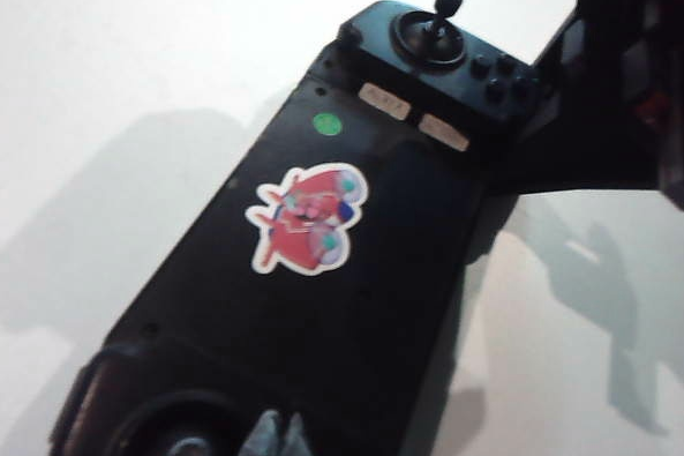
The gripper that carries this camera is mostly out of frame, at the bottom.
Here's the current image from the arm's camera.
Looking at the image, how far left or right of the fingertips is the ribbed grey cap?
Right: 1.9 inches
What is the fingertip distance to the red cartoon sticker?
3.0 inches
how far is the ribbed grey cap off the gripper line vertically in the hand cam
Up: 2.3 inches
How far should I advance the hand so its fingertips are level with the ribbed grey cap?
5.4 inches
